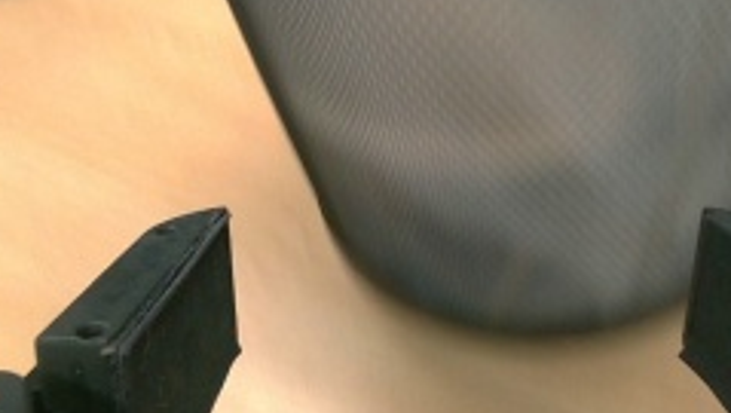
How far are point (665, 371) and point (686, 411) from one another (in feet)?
0.056

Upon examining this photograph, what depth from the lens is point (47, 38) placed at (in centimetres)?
56.3

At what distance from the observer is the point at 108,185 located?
1.290 ft

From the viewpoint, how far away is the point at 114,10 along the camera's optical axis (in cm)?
58.2

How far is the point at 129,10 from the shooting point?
1.892 ft

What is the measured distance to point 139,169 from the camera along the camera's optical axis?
40.0 cm

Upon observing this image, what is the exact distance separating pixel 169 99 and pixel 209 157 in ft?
0.273

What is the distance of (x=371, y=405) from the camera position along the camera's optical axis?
0.253 meters

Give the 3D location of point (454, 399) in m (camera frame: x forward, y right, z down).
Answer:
(0.249, 0.034, 0.073)

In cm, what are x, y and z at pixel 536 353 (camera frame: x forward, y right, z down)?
(25.7, 6.7, 5.8)

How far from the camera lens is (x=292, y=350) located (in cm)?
28.0

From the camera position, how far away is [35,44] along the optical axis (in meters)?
0.560

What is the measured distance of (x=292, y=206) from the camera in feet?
1.144

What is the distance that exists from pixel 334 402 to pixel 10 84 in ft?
1.310

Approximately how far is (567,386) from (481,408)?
0.108ft

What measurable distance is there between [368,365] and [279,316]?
0.163ft

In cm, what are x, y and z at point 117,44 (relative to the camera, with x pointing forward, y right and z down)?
(53.3, -19.3, -12.7)

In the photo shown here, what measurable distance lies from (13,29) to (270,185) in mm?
366
